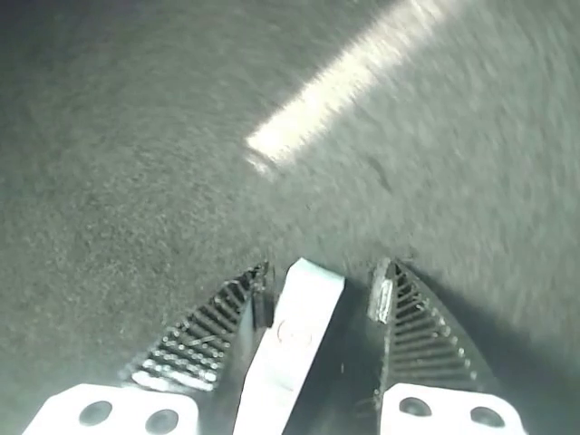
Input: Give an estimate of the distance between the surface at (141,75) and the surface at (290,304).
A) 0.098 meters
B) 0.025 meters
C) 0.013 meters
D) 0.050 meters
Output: A)
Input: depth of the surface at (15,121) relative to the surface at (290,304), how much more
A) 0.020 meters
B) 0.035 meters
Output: B)
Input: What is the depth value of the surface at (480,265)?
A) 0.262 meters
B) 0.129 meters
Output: B)
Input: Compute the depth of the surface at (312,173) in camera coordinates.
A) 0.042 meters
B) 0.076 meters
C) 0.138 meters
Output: C)
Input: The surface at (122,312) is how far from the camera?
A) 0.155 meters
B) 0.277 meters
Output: A)
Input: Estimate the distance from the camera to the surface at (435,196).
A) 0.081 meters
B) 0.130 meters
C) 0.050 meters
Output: B)
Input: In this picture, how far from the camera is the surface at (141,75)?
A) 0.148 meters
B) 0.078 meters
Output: A)
